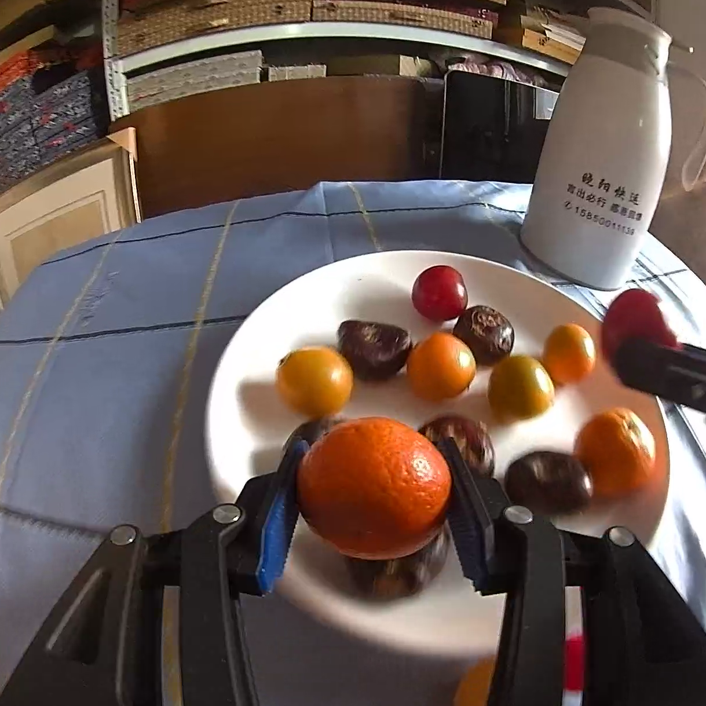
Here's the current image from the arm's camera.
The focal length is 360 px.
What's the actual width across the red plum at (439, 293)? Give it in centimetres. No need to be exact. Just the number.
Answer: 4
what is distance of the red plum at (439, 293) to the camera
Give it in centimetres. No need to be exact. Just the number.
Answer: 23
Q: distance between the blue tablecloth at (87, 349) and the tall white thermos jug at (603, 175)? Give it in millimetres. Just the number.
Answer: 470
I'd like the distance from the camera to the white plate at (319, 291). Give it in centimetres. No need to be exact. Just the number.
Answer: 23
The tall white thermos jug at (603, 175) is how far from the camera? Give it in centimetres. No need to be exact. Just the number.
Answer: 24
